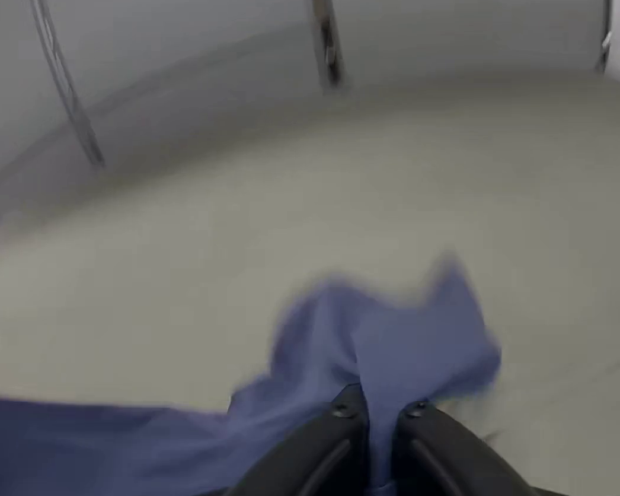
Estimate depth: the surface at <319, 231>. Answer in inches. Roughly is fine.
13in
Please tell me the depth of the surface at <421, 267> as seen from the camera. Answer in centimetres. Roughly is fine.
26cm
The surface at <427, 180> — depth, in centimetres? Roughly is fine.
35cm
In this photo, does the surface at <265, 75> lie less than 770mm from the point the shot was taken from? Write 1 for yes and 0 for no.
0
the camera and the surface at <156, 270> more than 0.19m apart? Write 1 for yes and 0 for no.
1
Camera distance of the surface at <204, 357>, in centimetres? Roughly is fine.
26cm
